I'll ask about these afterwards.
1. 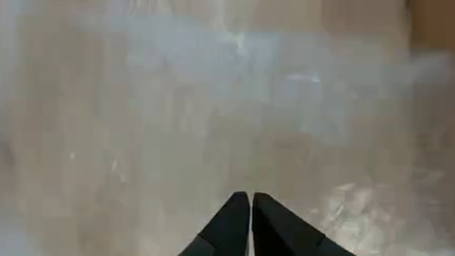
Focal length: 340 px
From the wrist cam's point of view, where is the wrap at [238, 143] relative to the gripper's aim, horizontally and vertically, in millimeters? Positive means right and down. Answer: [-7, -13]
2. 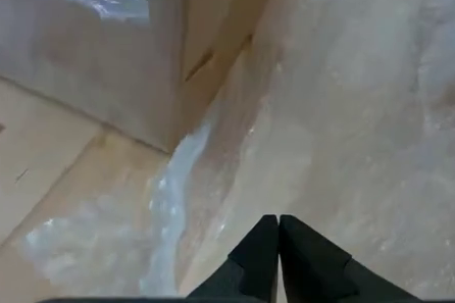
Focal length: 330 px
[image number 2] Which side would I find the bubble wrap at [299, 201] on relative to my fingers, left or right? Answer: right
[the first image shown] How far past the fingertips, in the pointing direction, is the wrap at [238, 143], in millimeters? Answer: 30
